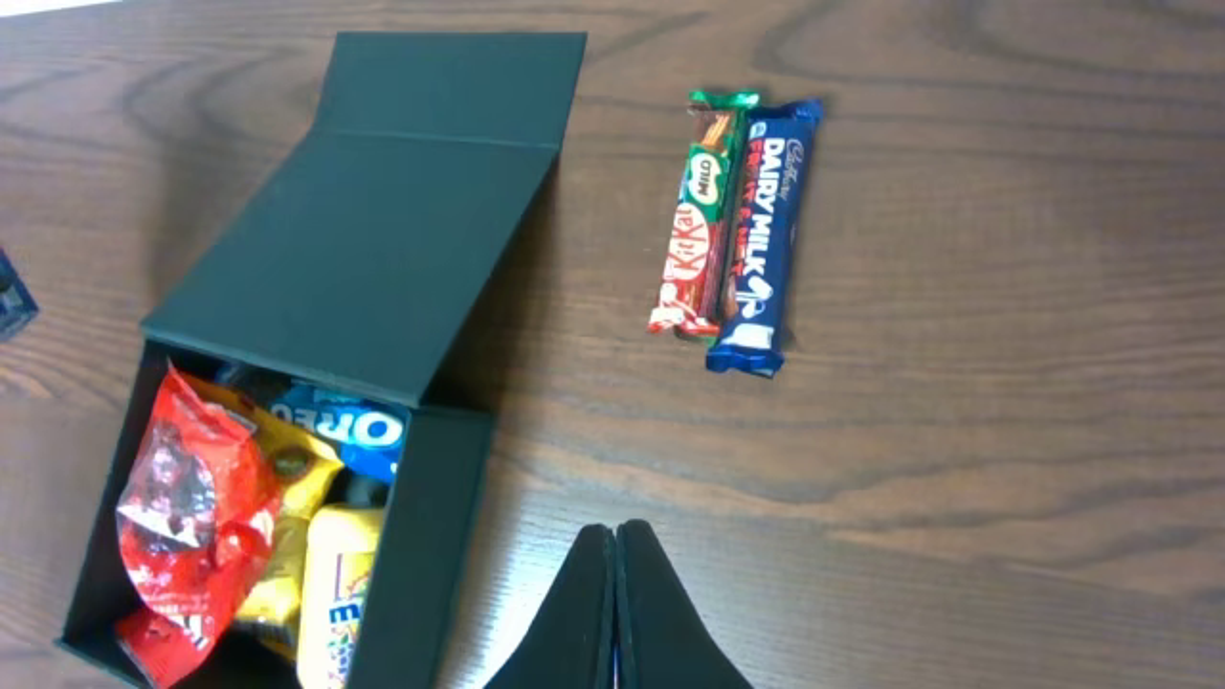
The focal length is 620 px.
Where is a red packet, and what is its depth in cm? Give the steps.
Location: (198, 500)
Endpoints: (118, 511), (264, 563)
Size in pixels = √((264 - 118)² + (563 - 511)²) = 155 px
Physical size ≈ 8.4 cm
Distance from the camera = focal length · physical size / size in pixels = 620 · 8.4 / 155 = 33.6 cm
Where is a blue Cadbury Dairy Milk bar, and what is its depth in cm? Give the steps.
Location: (747, 351)
Endpoints: (743, 369), (784, 106)
Size in pixels = √((784 - 743)² + (369 - 106)²) = 266 px
Physical size ≈ 13.9 cm
Distance from the camera = focal length · physical size / size in pixels = 620 · 13.9 / 266 = 32.4 cm
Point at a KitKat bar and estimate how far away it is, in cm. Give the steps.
Location: (686, 307)
Endpoints: (682, 333), (724, 93)
Size in pixels = √((724 - 682)² + (333 - 93)²) = 244 px
Physical size ≈ 13.3 cm
Distance from the camera = focal length · physical size / size in pixels = 620 · 13.3 / 244 = 33.8 cm
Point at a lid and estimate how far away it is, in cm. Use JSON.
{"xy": [330, 293], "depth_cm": 34.3}
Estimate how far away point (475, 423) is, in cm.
34.8
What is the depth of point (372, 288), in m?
0.34
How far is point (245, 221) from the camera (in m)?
0.40
